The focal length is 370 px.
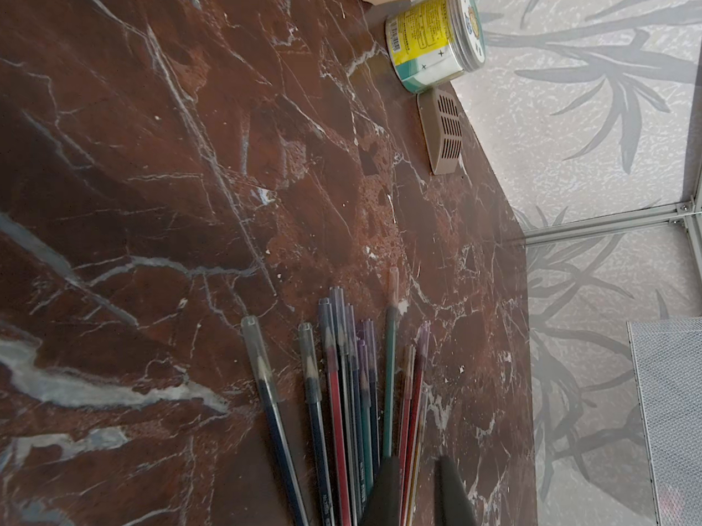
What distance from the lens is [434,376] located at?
39.2 centimetres

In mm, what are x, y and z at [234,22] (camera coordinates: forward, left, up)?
(241, 67, 136)

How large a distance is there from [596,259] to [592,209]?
0.379 ft

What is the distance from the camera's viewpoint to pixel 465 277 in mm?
509

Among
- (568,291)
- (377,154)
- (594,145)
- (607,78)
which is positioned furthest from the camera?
(568,291)

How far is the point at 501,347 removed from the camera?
1.978 ft

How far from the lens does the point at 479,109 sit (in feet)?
2.12

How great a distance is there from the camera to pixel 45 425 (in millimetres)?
151

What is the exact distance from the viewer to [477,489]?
445mm

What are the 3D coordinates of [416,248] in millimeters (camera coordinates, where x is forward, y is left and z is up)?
(395, -72, 14)

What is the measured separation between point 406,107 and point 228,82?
0.24m

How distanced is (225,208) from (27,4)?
10.0 centimetres

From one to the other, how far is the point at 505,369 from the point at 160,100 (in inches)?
23.27

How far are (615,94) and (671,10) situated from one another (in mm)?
134

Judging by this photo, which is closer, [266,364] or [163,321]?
[163,321]

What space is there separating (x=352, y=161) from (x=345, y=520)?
0.825 feet

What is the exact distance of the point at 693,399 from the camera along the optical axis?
0.60 metres

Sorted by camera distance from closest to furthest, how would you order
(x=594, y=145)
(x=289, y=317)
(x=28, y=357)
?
(x=28, y=357), (x=289, y=317), (x=594, y=145)

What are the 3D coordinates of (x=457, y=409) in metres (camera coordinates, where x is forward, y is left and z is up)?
(0.426, -0.129, -0.164)

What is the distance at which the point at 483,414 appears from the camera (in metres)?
0.49

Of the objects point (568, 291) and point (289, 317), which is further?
point (568, 291)

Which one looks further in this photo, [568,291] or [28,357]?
[568,291]

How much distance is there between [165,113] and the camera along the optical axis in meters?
0.20
